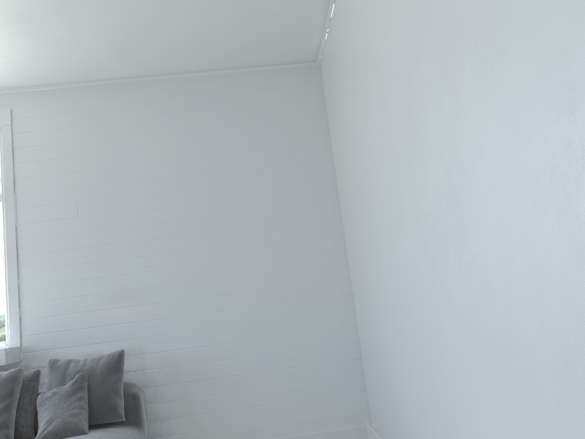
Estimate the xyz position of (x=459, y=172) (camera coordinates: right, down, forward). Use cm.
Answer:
(69, -23, 209)

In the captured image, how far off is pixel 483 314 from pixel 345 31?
262 centimetres

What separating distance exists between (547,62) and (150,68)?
4149 mm

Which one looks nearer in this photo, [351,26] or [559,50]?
[559,50]

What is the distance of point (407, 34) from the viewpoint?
252 centimetres

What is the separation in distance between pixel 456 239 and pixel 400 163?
0.78m

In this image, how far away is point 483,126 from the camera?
184 cm

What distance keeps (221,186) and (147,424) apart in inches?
87.4

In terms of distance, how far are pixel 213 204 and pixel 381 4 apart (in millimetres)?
2584

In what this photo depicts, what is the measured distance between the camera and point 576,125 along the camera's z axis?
4.37ft

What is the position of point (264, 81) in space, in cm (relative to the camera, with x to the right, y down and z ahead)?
(-28, -148, 511)

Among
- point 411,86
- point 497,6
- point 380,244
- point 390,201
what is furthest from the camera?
point 380,244

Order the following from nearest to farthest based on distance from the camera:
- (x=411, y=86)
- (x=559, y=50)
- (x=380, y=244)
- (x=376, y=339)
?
(x=559, y=50)
(x=411, y=86)
(x=380, y=244)
(x=376, y=339)

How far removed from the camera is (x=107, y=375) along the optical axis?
4104 mm

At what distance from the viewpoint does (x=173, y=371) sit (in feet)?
15.1

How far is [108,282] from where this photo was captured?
470 centimetres

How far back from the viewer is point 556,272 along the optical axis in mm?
1493

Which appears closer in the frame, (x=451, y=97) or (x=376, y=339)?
(x=451, y=97)

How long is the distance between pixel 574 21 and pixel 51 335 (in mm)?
4644

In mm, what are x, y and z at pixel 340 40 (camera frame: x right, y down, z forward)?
(383, -1506, 4065)

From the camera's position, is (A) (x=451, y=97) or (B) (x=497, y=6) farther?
(A) (x=451, y=97)

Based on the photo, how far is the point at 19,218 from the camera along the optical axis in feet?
15.5

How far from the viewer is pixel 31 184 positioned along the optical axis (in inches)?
189
